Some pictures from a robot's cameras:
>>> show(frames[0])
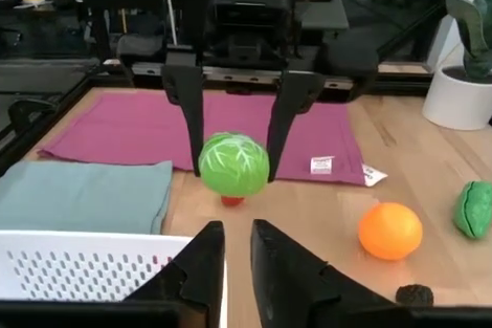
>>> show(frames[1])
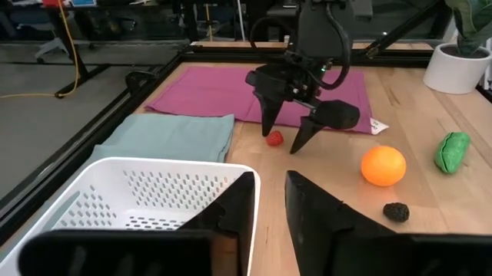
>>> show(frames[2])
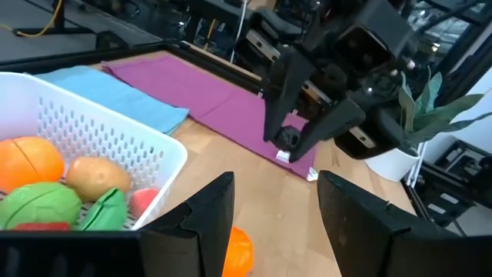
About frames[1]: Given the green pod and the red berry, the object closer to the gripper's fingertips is the red berry.
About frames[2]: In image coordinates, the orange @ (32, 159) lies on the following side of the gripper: left.
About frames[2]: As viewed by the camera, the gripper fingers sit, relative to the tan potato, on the right.
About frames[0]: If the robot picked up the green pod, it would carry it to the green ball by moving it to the left in the frame.
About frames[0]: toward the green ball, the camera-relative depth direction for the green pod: closer
